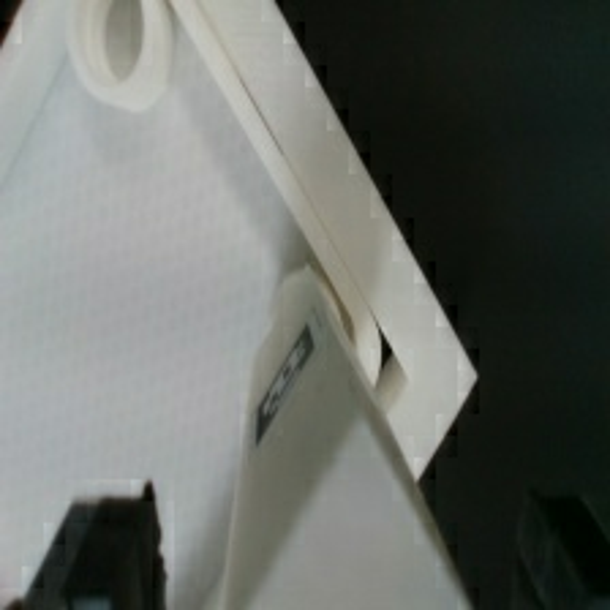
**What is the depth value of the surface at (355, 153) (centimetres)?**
16.6 cm

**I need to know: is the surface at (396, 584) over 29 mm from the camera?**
Yes

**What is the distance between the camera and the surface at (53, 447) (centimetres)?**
20.2 cm

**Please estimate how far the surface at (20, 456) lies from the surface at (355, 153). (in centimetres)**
17.4 cm

